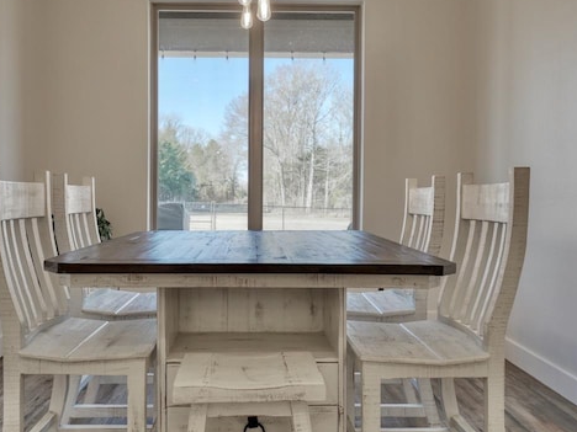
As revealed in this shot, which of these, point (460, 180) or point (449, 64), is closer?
point (460, 180)

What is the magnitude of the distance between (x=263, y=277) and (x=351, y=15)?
2.87 metres

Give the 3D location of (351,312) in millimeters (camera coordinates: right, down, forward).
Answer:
(234, 358, 1809)

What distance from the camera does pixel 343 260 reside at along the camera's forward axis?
1.14 meters

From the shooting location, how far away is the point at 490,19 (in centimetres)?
301

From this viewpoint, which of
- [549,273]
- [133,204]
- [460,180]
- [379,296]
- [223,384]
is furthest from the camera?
[133,204]

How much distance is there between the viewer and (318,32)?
11.3 feet

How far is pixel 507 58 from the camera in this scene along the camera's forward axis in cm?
284

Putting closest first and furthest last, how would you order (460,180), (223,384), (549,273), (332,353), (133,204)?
(223,384) → (332,353) → (460,180) → (549,273) → (133,204)

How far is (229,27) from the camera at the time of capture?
339cm

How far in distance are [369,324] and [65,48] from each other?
276 centimetres

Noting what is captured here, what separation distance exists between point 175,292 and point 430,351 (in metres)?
0.72

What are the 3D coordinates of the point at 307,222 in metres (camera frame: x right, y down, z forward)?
(0.13, 0.04, 3.49)

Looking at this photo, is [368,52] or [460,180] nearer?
[460,180]

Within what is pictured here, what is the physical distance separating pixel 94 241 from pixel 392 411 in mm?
1469

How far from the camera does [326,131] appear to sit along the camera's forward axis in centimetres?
350

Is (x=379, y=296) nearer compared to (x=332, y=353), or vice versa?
(x=332, y=353)

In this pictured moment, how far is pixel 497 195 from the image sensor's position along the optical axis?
54.9 inches

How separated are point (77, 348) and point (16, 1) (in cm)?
248

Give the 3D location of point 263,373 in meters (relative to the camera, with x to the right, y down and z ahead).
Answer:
(-0.06, 0.36, 1.11)

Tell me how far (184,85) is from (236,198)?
906 mm

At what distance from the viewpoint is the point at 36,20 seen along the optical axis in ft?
9.87

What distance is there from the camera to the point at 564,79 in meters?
2.35
